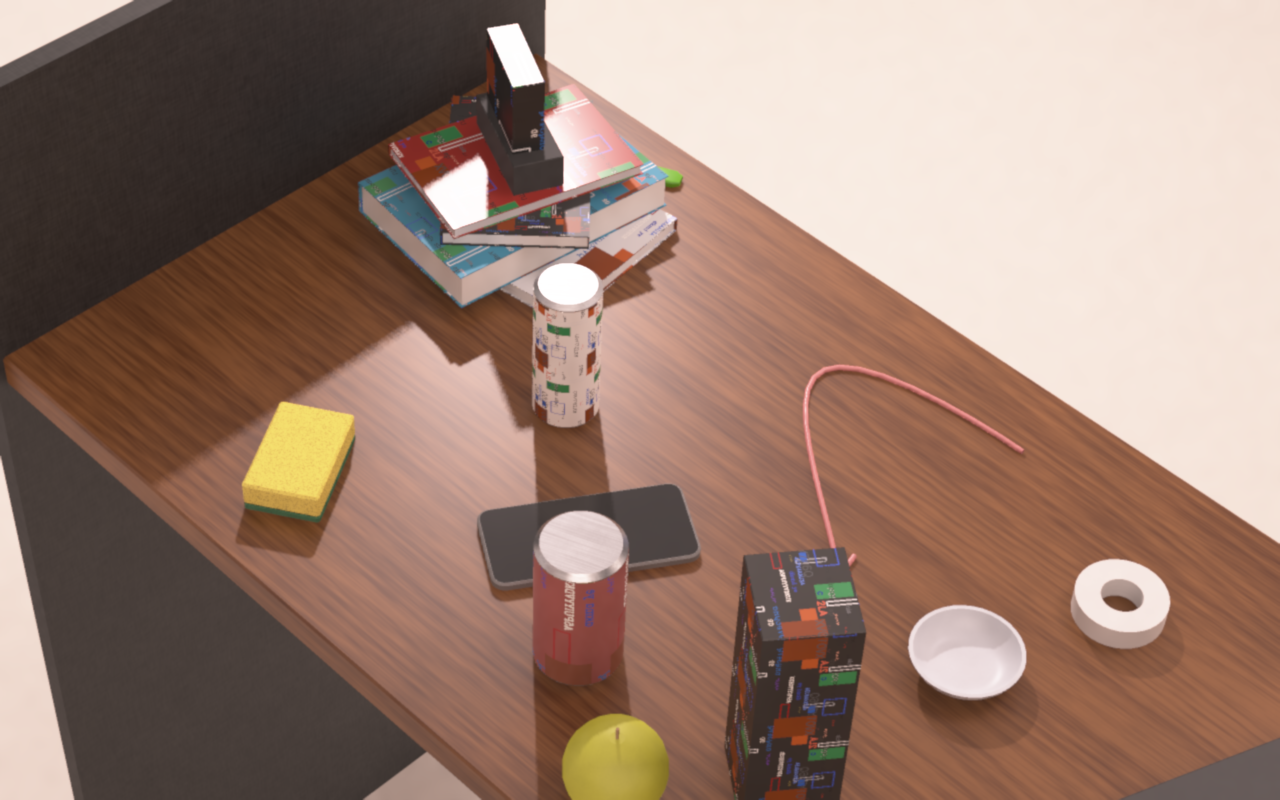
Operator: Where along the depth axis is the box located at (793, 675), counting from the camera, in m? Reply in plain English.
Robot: Relative to the camera, the box located at (793, 675) sits at a depth of 1.58 meters.
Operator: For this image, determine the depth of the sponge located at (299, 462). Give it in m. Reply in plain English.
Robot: The distance between the lens and the sponge located at (299, 462) is 1.89 meters.
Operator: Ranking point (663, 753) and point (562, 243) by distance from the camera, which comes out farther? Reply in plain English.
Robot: Of point (663, 753) and point (562, 243), the one sitting further away is point (562, 243).
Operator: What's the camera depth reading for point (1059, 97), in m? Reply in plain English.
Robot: From the lens, point (1059, 97) is about 3.77 meters away.
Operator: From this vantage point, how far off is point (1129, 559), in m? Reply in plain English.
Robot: In camera coordinates, point (1129, 559) has a depth of 1.89 meters.
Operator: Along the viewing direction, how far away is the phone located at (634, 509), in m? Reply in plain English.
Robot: The distance from the camera to the phone located at (634, 509) comes out to 1.89 meters.
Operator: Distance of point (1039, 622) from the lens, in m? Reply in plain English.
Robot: The depth of point (1039, 622) is 1.84 meters.
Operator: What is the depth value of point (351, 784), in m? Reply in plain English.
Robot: Point (351, 784) has a depth from the camera of 2.78 meters.
